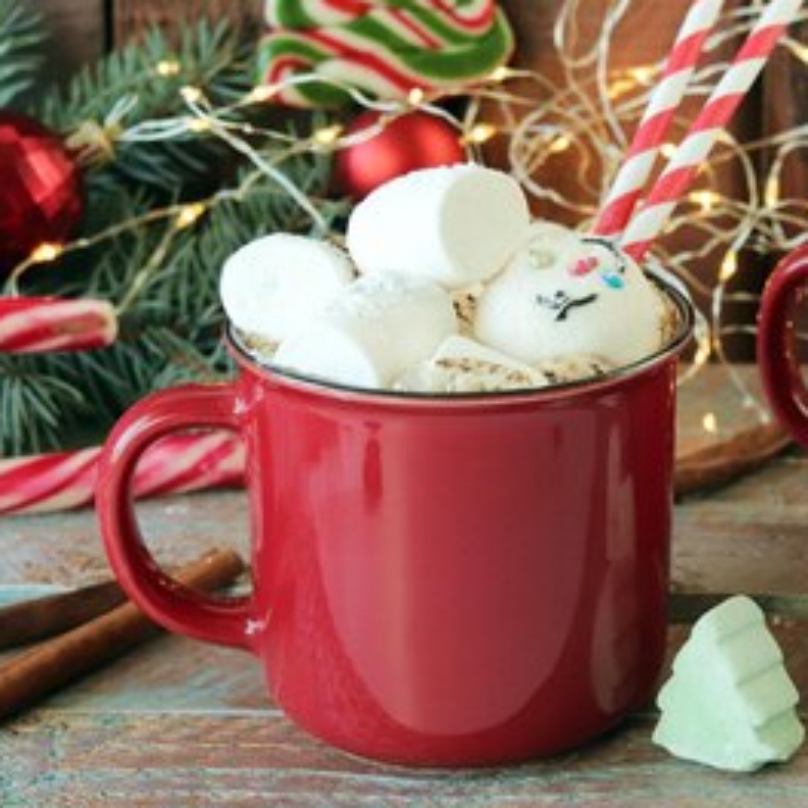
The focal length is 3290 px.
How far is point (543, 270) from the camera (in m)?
0.66
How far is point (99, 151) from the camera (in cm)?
85.4
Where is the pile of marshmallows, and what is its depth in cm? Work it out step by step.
Position in the image: (445, 295)
Edge pixels: (218, 289), (671, 307)
Size in pixels = √((671 − 218)² + (307 − 289)²) = 453 px
Actual size ≈ 9.0 cm
Distance = focal length × actual size ÷ size in pixels = 3290 × 9.0 ÷ 453 = 65.4 cm
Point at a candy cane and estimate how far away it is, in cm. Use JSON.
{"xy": [7, 472], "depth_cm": 77.3}
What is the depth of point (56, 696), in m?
0.69
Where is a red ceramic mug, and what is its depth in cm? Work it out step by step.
Position in the image: (430, 555)
Edge pixels: (99, 524), (668, 573)
Size in pixels = √((668 − 99)² + (573 − 524)²) = 571 px
Actual size ≈ 11.3 cm
Distance = focal length × actual size ÷ size in pixels = 3290 × 11.3 ÷ 571 = 65.1 cm
